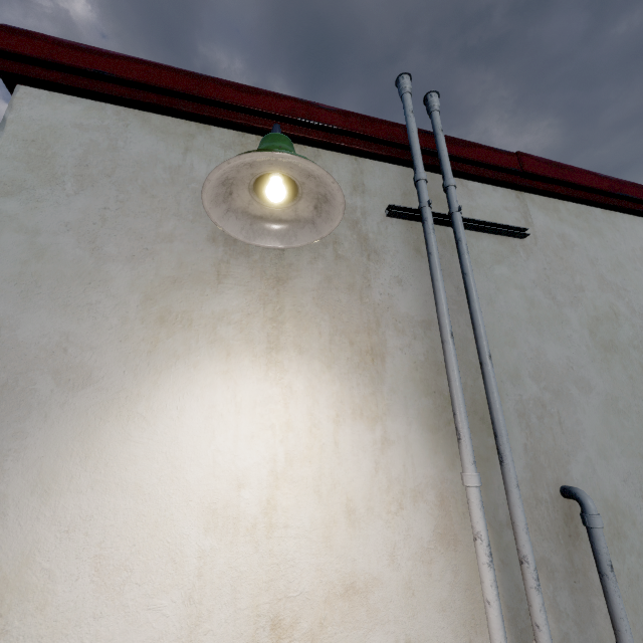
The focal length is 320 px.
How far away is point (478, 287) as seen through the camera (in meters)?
1.88

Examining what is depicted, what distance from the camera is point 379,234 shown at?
5.93 feet

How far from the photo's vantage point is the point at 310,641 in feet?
3.64

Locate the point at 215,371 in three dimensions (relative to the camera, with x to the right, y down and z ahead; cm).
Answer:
(-44, 20, 132)

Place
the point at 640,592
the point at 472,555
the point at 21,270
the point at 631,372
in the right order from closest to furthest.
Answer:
the point at 21,270 → the point at 472,555 → the point at 640,592 → the point at 631,372

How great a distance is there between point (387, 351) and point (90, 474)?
1.26m

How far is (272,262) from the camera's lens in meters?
1.57

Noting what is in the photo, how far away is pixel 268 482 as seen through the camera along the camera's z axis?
124 centimetres

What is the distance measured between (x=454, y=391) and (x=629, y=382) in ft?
4.43

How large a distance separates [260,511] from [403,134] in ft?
7.20

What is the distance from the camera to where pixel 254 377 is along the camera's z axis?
1357mm

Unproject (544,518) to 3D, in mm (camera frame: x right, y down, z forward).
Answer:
(1035, 918, 1495)

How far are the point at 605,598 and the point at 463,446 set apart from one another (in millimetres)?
861

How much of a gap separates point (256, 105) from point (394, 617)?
244 centimetres

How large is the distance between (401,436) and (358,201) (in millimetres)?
1282

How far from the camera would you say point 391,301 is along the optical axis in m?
1.68

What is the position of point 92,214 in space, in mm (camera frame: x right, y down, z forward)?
(-1000, -468, 1406)

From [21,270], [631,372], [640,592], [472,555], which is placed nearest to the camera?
[21,270]

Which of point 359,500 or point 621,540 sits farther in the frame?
point 621,540

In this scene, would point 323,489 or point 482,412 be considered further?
point 482,412

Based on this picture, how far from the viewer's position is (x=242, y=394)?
1.32 metres

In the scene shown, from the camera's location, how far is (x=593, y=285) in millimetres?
2160
